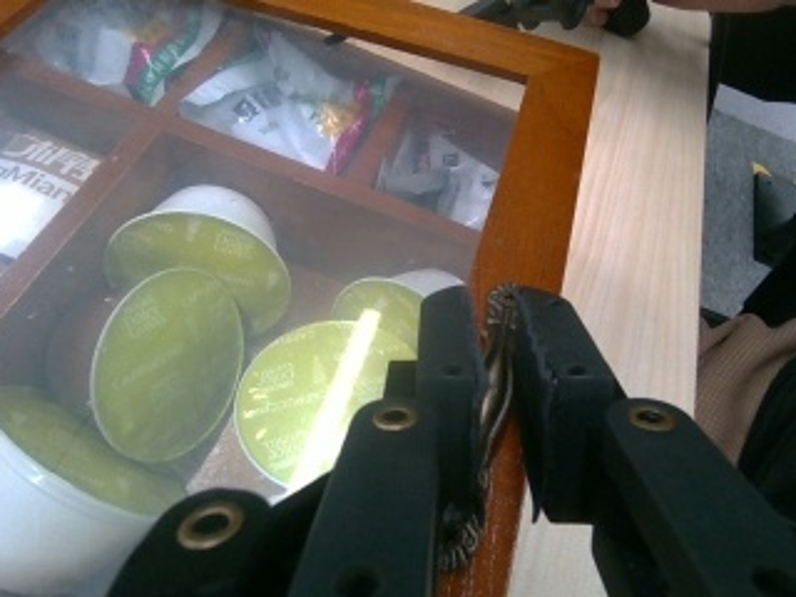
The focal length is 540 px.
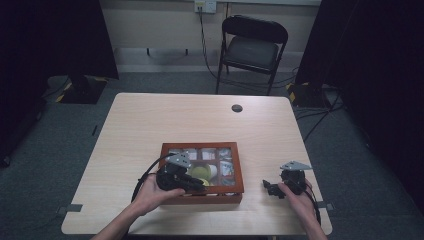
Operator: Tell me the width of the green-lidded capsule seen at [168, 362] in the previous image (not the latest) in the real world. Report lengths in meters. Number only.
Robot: 0.031
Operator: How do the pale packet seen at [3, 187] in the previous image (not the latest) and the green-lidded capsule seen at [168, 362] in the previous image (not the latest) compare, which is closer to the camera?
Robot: green-lidded capsule
